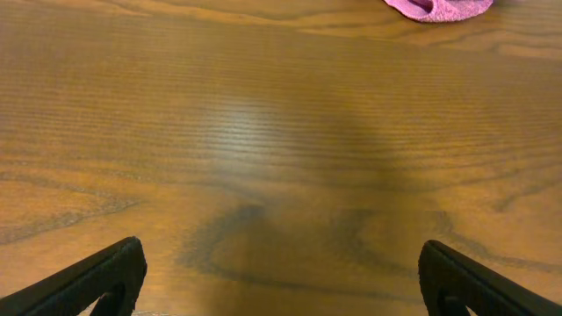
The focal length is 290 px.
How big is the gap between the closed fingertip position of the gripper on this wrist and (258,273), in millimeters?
86

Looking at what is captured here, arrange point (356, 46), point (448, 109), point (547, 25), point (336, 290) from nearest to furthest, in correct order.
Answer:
point (336, 290), point (448, 109), point (356, 46), point (547, 25)

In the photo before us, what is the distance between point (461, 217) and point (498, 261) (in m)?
0.04

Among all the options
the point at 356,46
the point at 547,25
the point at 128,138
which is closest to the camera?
the point at 128,138

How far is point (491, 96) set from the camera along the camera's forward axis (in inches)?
10.71

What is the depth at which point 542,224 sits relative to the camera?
0.21 metres

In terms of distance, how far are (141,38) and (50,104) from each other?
9.1 cm

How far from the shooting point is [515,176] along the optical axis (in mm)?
231

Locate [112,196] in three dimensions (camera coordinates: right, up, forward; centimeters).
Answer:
(-10.7, -2.5, 18.3)

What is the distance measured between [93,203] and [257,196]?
0.10 m

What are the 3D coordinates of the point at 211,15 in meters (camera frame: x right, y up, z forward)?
(-0.065, 0.137, 0.274)

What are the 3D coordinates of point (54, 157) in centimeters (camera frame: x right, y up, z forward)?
(-15.0, -0.1, 18.9)

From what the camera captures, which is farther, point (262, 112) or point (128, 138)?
point (262, 112)

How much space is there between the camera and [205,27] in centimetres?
26.5

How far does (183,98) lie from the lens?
225 millimetres

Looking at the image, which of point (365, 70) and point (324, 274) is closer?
point (324, 274)

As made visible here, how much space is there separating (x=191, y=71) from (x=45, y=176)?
5.04 inches

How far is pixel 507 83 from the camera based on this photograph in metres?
0.28

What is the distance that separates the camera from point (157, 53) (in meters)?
0.24

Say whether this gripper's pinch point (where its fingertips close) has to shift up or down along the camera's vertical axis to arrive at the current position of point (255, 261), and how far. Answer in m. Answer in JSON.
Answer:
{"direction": "down", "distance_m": 0.030}

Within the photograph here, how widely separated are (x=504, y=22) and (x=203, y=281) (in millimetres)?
422

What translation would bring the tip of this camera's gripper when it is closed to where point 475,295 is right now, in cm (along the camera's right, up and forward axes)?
(4.7, 0.2, -2.8)

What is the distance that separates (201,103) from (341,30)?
0.16 metres

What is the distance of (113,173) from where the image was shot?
0.19m

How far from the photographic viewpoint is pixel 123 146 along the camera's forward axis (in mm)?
199

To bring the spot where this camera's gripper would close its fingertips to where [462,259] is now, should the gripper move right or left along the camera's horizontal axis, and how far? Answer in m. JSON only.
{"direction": "right", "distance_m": 0.052}
